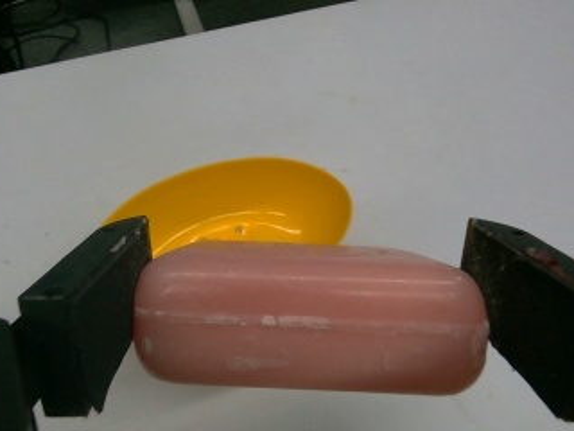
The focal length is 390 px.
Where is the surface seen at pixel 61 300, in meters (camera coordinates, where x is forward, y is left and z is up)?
(0.060, 0.036, -0.014)

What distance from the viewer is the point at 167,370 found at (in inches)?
3.00

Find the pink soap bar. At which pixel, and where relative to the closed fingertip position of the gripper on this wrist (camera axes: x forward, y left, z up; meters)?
[309, 318], offset (-0.039, 0.000, -0.012)

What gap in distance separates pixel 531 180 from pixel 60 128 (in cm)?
33.9

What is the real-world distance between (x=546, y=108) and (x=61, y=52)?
5.383 ft

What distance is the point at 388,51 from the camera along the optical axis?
0.341 m

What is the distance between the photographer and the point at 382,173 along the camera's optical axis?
0.272 meters

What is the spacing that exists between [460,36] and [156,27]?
148.1 cm

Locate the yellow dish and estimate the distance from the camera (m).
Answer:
(244,202), 0.211 m

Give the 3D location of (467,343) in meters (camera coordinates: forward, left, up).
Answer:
(0.077, -0.035, -0.025)

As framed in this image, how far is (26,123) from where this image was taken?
0.280 metres

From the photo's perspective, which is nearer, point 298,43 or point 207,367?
point 207,367

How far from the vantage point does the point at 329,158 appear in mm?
275

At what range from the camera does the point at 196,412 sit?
0.621ft

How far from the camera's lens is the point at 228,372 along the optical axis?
76 mm

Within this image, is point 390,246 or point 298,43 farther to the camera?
point 298,43

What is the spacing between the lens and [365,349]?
7.5 centimetres

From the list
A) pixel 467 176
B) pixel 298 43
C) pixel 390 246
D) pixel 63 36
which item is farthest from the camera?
pixel 63 36

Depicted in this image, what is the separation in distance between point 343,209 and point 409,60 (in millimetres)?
208
